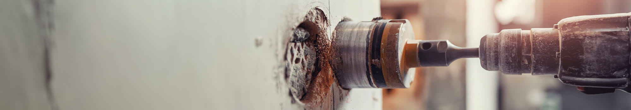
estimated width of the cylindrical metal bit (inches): 2.6
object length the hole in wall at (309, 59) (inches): 3.5
